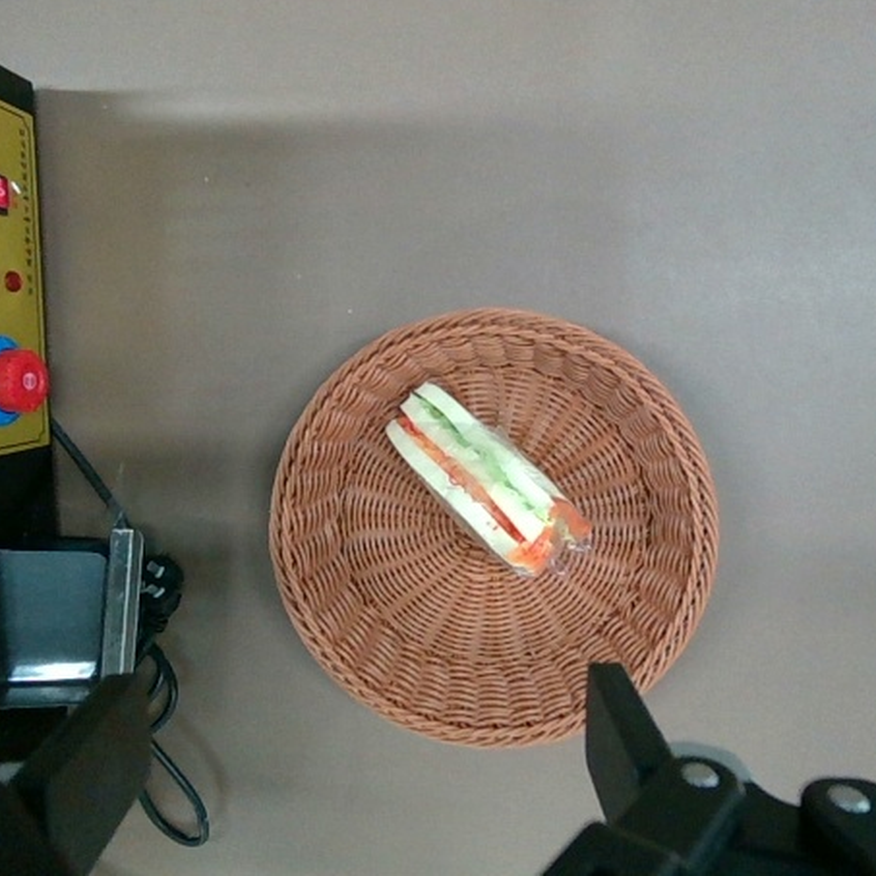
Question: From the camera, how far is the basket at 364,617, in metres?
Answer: 0.536

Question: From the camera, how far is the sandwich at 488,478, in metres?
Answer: 0.436

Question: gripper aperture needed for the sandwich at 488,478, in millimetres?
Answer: 52

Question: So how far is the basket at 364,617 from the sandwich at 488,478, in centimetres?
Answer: 17.1

